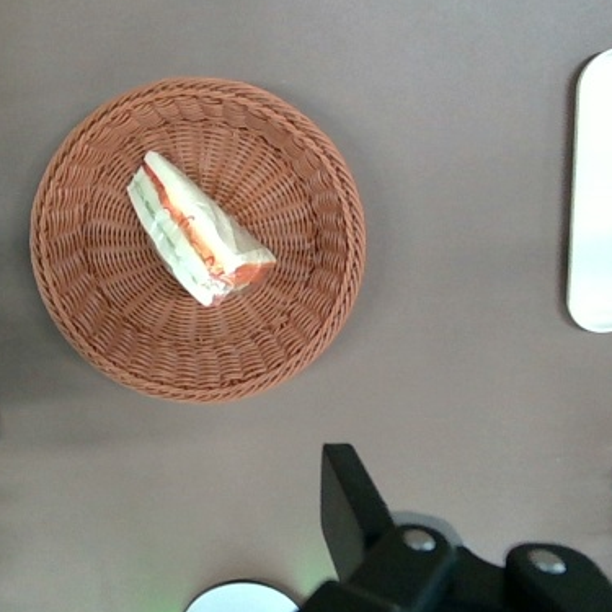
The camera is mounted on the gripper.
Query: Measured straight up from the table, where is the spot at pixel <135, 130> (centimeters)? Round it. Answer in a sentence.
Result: Relative to the table, the height of the spot at pixel <135, 130> is 2 cm.
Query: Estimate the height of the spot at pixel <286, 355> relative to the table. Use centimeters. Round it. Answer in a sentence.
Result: Relative to the table, the height of the spot at pixel <286, 355> is 4 cm.
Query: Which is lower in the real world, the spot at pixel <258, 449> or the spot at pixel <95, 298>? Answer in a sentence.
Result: Of the spot at pixel <258, 449> and the spot at pixel <95, 298>, the spot at pixel <258, 449> is lower.
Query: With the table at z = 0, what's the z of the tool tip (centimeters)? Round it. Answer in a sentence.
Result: The fingertips are 44 cm off the table.
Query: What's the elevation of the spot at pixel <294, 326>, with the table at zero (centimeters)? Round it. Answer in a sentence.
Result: Measured up from the table, the spot at pixel <294, 326> is at 3 cm.
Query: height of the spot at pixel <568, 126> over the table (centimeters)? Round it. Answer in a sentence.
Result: Relative to the table, the height of the spot at pixel <568, 126> is 0 cm.
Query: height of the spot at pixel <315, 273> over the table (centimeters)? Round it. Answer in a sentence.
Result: Measured up from the table, the spot at pixel <315, 273> is at 2 cm.
